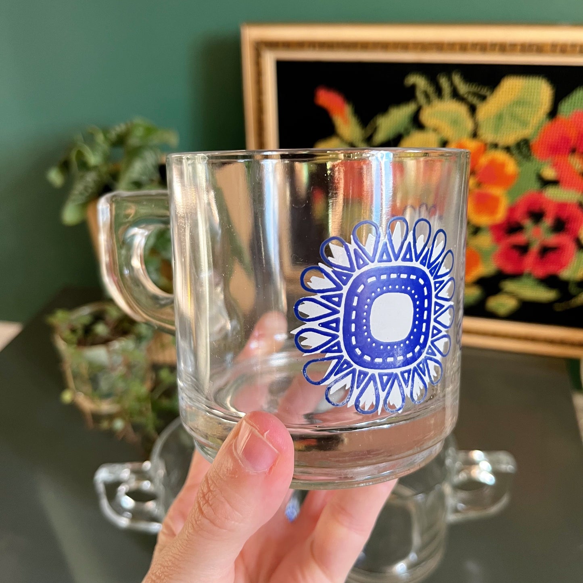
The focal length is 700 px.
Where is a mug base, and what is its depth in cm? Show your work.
Pixel: (346, 473)
Opposite edges: (203, 456), (427, 463)
Span in the image = sqrt((427 - 203)^2 + (463 - 456)^2) = 224 px
Actual span ≈ 5.7 cm
Distance from the camera = focal length * actual span / span in the image = 700 * 5.7 / 224 = 17.8 cm
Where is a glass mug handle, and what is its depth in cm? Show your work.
Pixel: (130, 253)
Opposite edges: (124, 192), (144, 320)
Span in the image = sqrt((144 - 124)^2 + (320 - 192)^2) = 130 px
Actual span ≈ 3.9 cm
Distance from the camera = focal length * actual span / span in the image = 700 * 3.9 / 130 = 21.0 cm
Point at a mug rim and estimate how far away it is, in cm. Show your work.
Pixel: (318, 154)
Opposite edges: (166, 157), (469, 152)
Span in the image = sqrt((469 - 166)^2 + (157 - 152)^2) = 303 px
Actual span ≈ 7.0 cm
Distance from the camera = focal length * actual span / span in the image = 700 * 7.0 / 303 = 16.2 cm
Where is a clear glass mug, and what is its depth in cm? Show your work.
Pixel: (308, 297)
Opposite edges: (116, 192), (457, 402)
Span in the image = sqrt((457 - 116)^2 + (402 - 192)^2) = 400 px
Actual span ≈ 9.8 cm
Distance from the camera = focal length * actual span / span in the image = 700 * 9.8 / 400 = 17.2 cm
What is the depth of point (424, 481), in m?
0.271
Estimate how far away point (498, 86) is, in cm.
28.3
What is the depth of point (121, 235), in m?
0.207
